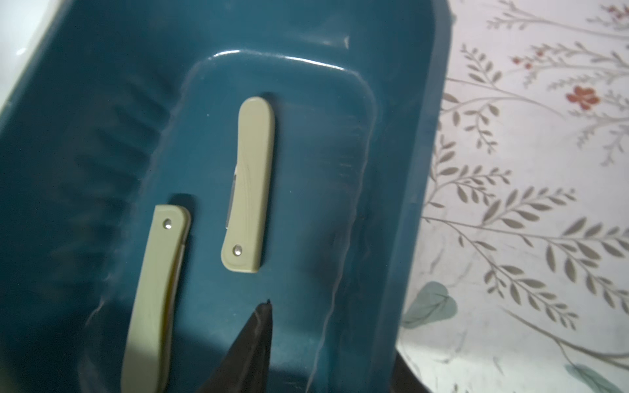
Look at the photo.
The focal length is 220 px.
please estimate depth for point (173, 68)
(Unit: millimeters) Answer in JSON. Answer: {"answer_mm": 139}
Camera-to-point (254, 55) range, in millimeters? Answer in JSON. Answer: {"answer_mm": 145}
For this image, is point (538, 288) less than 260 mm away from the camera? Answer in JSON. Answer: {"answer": true}
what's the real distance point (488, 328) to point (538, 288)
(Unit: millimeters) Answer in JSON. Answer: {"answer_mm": 32}
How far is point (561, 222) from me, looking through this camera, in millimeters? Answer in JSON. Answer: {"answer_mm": 115}
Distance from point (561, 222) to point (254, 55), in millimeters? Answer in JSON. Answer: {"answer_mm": 198}
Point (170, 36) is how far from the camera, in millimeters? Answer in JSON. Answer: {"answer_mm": 130}
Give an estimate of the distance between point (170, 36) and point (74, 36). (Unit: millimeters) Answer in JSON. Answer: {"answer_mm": 45}
